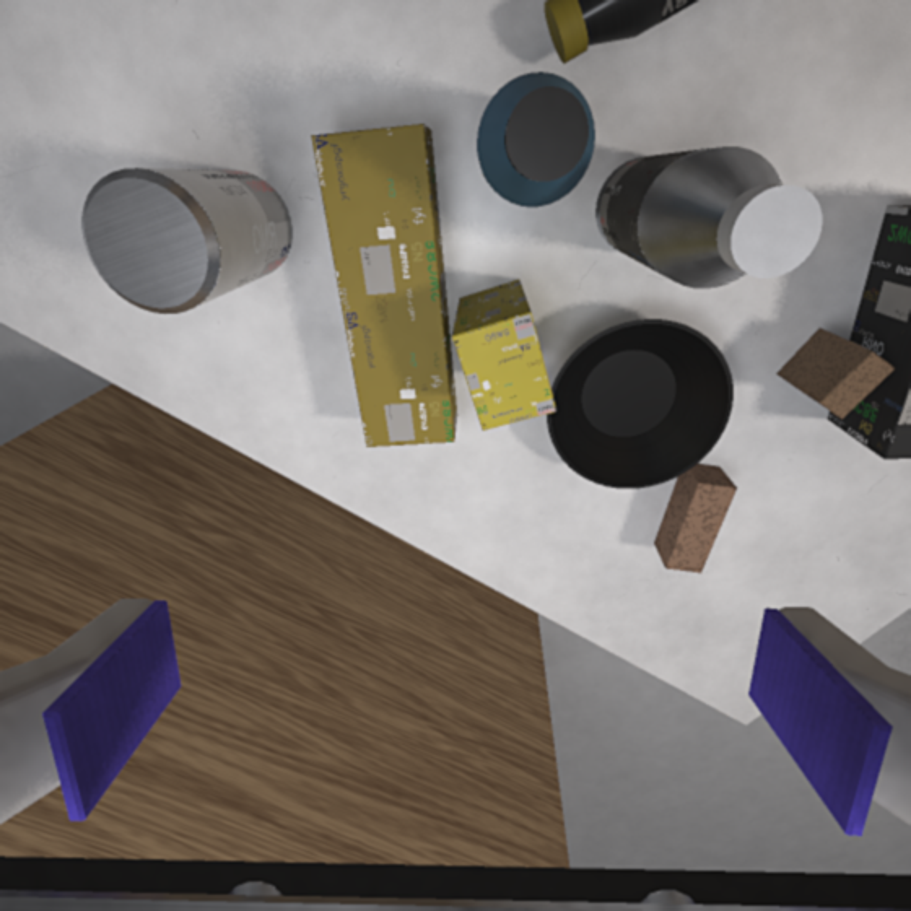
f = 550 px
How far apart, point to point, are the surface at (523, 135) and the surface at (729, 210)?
~7.9 cm
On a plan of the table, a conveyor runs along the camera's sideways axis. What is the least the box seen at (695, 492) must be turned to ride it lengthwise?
~83 degrees
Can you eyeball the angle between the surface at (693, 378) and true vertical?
~43 degrees
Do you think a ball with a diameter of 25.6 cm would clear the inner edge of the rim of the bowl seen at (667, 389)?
no
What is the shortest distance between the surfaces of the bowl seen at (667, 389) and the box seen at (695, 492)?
~1.3 cm
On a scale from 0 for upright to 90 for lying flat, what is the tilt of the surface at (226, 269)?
~0 degrees
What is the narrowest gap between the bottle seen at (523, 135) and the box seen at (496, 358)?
~5.0 cm
